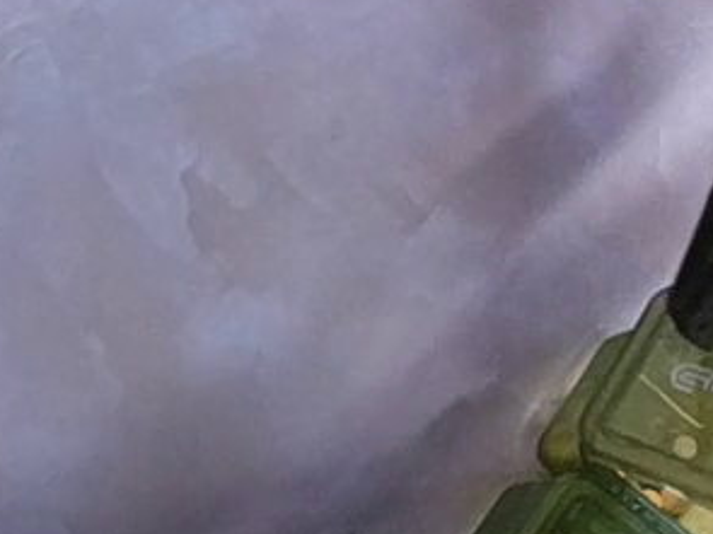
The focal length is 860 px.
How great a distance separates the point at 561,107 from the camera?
0.15 meters

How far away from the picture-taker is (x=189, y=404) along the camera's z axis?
0.12 metres

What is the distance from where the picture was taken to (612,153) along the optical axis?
0.15m

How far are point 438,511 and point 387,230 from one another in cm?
4.5

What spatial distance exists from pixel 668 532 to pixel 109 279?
90 millimetres

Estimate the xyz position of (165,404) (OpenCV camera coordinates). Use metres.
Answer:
(-0.028, 0.021, 0.123)

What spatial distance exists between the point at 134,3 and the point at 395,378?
0.08 metres

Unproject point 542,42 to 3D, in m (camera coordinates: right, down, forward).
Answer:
(0.036, -0.042, 0.156)

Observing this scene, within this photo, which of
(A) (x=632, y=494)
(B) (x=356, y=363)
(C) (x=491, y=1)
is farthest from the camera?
(C) (x=491, y=1)

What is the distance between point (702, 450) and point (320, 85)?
8.4cm

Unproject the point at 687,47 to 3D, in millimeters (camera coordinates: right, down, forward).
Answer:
(70, -44, 165)

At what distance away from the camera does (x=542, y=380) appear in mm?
139

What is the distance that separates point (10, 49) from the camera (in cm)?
13.0

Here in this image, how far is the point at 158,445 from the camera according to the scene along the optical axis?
0.12 m

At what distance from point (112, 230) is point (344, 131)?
0.137 feet

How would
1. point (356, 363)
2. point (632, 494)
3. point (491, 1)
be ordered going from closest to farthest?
point (632, 494)
point (356, 363)
point (491, 1)

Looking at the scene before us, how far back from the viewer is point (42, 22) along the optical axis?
133mm

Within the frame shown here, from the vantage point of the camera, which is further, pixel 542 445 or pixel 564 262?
pixel 564 262

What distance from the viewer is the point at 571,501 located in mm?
110

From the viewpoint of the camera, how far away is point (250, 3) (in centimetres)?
14.3

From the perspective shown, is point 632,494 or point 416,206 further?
point 416,206

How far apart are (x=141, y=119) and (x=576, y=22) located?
0.281 ft

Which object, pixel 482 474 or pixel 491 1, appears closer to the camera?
pixel 482 474
